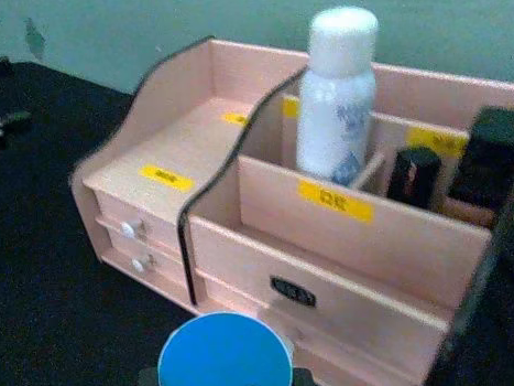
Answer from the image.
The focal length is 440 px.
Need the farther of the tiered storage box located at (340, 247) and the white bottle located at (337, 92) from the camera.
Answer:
The tiered storage box sits farther back.
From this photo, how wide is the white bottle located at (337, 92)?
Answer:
Something like 0.043 m.
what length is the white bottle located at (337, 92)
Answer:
0.098 m end to end.
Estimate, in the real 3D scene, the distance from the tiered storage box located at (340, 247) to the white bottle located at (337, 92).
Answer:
It comes to 0.100 m.
